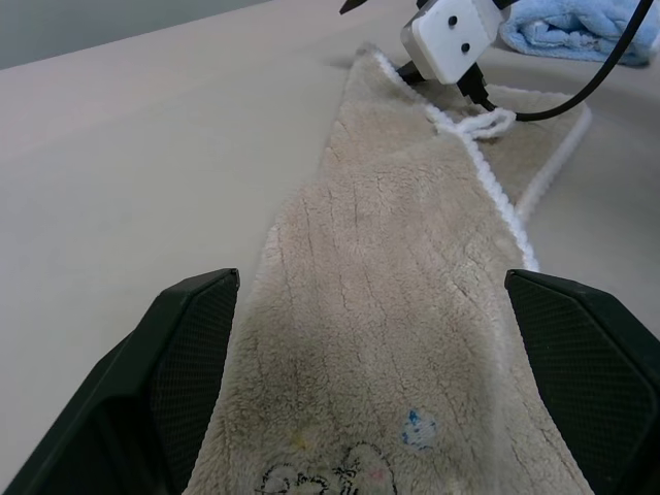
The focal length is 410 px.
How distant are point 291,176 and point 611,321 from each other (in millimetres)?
182

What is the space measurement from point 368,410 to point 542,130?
0.749 ft

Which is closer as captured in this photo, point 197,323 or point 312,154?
point 197,323

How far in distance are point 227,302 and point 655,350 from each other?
0.08m

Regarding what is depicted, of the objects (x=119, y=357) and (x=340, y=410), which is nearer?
(x=119, y=357)

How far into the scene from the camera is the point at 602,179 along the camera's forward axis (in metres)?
0.23

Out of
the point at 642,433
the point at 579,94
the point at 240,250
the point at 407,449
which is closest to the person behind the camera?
the point at 642,433

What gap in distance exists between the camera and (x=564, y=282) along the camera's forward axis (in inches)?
3.43

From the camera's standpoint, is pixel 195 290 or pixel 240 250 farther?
pixel 240 250

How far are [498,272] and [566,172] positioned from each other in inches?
4.71

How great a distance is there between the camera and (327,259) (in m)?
0.17

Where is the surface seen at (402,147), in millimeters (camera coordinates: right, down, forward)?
(42, -58, 234)

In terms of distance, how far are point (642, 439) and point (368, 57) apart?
1.106ft

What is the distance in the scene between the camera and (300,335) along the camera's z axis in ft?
0.48

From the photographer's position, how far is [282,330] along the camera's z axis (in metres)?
0.15

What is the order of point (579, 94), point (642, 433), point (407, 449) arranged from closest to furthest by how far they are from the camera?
point (642, 433) < point (407, 449) < point (579, 94)

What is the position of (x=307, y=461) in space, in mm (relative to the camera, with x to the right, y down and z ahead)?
(-7, 62, 118)

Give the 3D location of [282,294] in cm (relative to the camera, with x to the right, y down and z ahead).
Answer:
(-1.9, 1.8, 15.9)

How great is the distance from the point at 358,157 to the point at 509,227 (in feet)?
0.30

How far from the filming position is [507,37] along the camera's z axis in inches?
15.58

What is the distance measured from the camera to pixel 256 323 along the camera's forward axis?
15.0 centimetres

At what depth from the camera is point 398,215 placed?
0.19m

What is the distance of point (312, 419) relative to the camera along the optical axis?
0.414 ft
